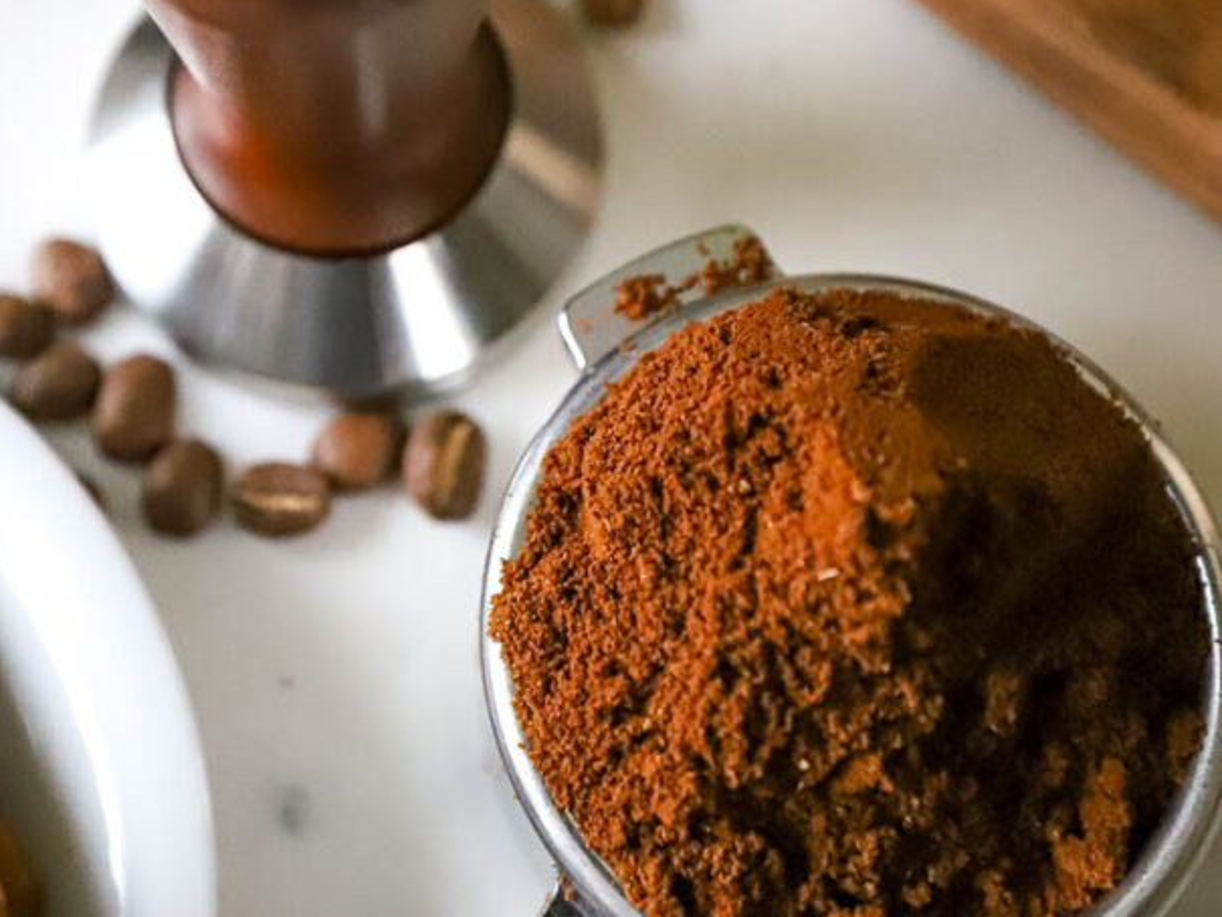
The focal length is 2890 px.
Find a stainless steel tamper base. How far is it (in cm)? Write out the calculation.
Position in the image: (352, 297)
Edges: (108, 261), (596, 198)
Size in pixels = sqrt((596 - 108)^2 + (261 - 198)^2) = 492 px
Actual size: about 5.7 cm
Depth = focal length * actual size / size in pixels = 2890 * 5.7 / 492 = 33.5 cm
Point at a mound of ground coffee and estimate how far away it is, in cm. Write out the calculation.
Position in the image: (857, 637)
Edges: (566, 433), (1142, 841)
Size in pixels = sqrt((1142 - 566)^2 + (841 - 433)^2) = 706 px
Actual size: about 6.3 cm
Depth = focal length * actual size / size in pixels = 2890 * 6.3 / 706 = 25.8 cm
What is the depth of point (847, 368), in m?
0.253
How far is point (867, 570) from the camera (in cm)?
24.0
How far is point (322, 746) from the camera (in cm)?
32.8
